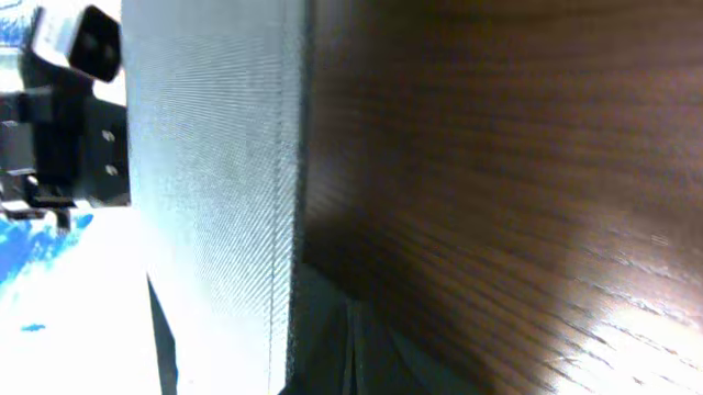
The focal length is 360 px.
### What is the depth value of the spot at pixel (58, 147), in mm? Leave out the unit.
199

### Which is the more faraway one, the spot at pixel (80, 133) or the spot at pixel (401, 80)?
spot at pixel (80, 133)

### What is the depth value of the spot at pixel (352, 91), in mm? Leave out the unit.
163

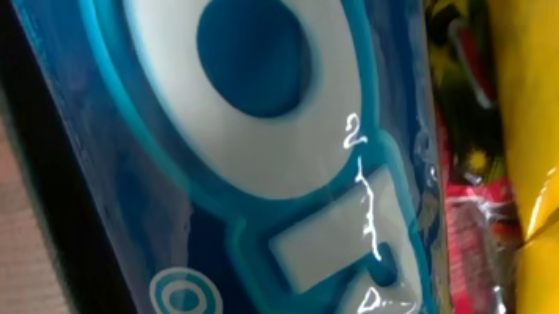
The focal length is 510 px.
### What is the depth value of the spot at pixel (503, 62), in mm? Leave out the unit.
108

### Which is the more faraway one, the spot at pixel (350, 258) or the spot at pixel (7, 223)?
spot at pixel (7, 223)

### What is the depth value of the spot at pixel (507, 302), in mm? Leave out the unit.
118

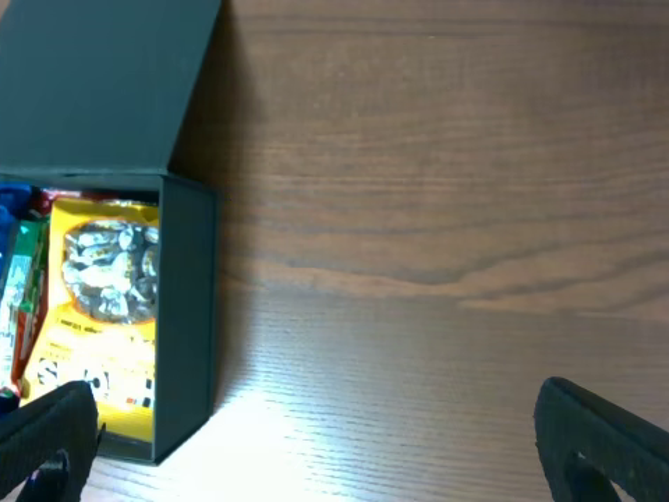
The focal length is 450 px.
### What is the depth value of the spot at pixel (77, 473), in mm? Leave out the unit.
86

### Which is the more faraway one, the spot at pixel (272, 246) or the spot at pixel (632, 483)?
spot at pixel (272, 246)

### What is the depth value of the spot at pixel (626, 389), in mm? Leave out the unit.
305

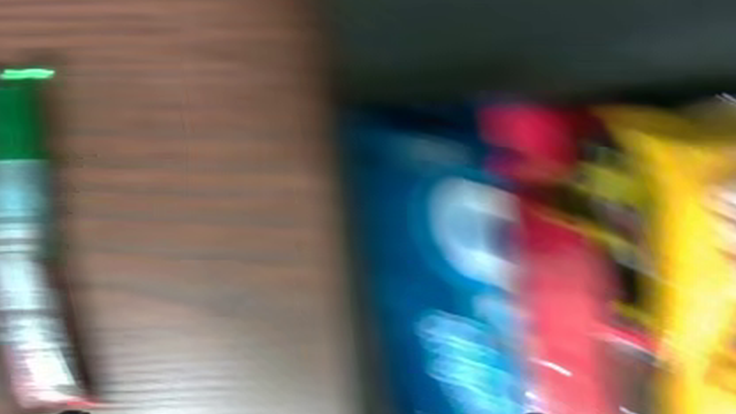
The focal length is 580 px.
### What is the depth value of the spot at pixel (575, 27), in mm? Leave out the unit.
233

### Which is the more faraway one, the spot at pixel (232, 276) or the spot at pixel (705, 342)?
spot at pixel (232, 276)

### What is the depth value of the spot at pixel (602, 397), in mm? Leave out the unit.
195

